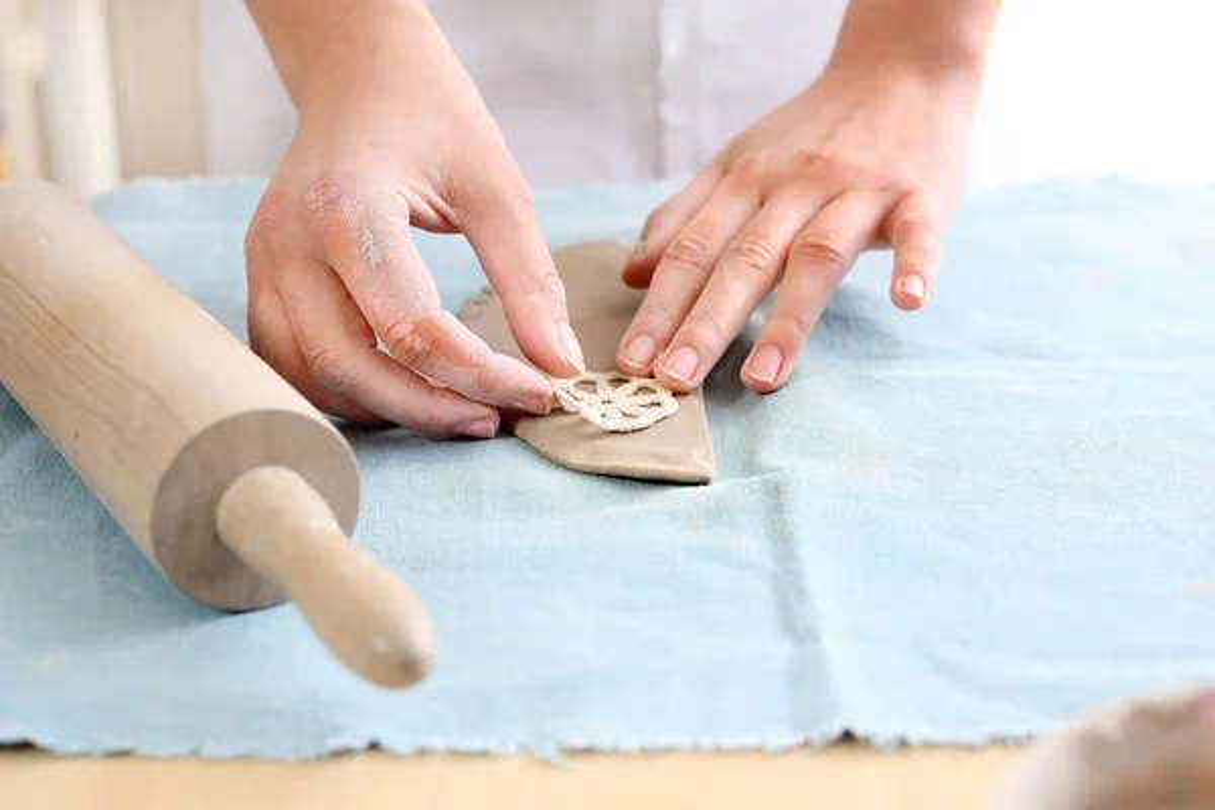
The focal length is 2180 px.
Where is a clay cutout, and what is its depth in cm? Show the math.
Position in the image: (598, 345)
Edges: (553, 254), (663, 480)
Apparent span = sqrt((663 - 553)^2 + (480 - 254)^2) = 251 px
Actual span ≈ 9.5 cm
Depth = focal length * actual span / apparent span = 2180 * 9.5 / 251 = 82.5 cm
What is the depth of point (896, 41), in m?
1.02
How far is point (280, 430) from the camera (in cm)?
69.8
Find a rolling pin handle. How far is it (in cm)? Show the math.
Position in the image: (327, 576)
Edges: (235, 480), (424, 677)
Apparent span = sqrt((424 - 235)^2 + (677 - 480)^2) = 273 px
Actual span ≈ 8.0 cm
Depth = focal length * actual span / apparent span = 2180 * 8.0 / 273 = 63.9 cm
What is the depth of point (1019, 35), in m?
1.23
